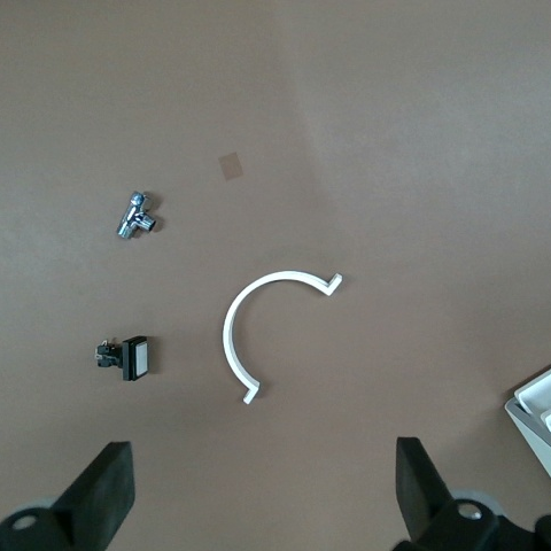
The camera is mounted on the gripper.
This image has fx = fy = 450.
Prompt: Fingertips to the curved white strip, what's the distance?
A. 3.6 in B. 7.4 in C. 1.7 in D. 15.3 in
Response: D.

